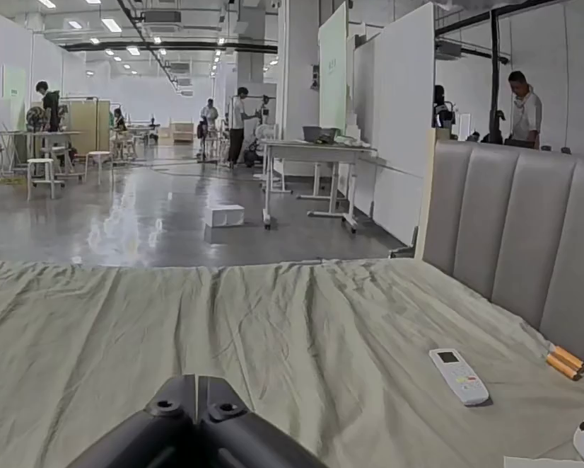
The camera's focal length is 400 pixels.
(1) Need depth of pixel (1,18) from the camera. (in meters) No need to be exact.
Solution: 5.1 metres
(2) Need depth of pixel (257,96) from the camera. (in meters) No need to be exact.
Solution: 7.0 metres
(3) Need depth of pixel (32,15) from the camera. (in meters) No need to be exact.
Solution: 5.9 metres
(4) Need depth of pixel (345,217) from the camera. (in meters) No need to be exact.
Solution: 3.8 metres
